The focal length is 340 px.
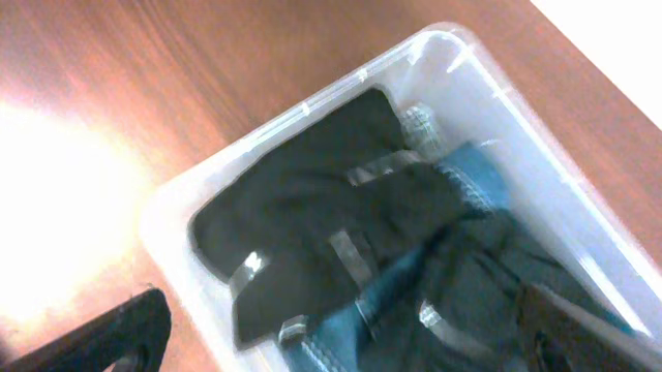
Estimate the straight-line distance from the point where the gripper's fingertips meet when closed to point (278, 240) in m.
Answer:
0.137

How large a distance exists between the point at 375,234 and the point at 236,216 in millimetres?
98

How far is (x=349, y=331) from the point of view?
0.259 metres

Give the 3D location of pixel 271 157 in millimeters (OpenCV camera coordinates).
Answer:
(-42, -20, 251)

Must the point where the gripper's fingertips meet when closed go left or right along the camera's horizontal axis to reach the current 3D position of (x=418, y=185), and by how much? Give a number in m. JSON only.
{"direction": "right", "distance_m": 0.068}

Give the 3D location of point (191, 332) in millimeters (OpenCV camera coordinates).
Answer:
(-138, 149, 337)

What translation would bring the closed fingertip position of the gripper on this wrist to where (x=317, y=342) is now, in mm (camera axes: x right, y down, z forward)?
(-8, 85, 158)

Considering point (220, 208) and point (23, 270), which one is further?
point (23, 270)

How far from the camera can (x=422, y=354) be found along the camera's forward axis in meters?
0.236

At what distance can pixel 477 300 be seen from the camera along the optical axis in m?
0.237

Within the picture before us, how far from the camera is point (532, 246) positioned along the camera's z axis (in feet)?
0.820

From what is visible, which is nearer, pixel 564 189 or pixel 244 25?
pixel 564 189

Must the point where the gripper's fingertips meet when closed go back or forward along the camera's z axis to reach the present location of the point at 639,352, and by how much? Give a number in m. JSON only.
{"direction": "back", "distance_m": 0.035}

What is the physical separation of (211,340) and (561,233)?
0.278 m

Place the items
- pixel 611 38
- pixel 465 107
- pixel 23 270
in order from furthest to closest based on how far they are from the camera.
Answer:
pixel 611 38 → pixel 23 270 → pixel 465 107

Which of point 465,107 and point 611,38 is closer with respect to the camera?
point 465,107

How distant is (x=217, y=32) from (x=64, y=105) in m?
0.194

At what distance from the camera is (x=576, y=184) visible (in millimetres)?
246

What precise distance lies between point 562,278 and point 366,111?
0.627 ft

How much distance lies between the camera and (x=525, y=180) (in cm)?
27.6

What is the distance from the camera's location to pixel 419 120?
32.7cm

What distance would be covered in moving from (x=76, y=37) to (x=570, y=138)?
23.84 inches

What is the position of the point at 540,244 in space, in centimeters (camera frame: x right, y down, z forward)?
(16.2, 4.6, 25.5)

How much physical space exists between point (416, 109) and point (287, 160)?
152 mm

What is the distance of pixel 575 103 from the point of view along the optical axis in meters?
0.411

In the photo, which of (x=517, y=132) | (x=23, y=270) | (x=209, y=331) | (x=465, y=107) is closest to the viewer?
(x=209, y=331)

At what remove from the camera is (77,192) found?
0.362m
